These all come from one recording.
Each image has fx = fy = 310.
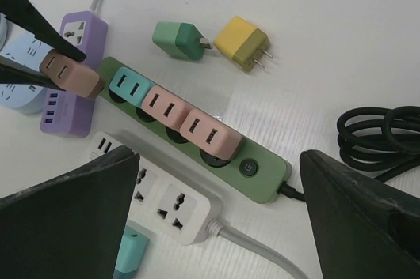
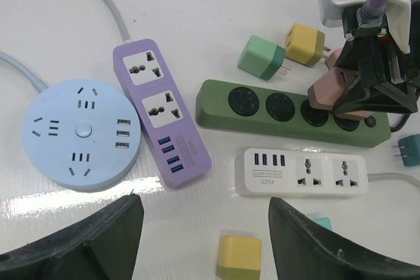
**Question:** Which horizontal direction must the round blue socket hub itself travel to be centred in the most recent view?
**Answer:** Right

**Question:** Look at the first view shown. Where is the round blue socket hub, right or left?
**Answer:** Left

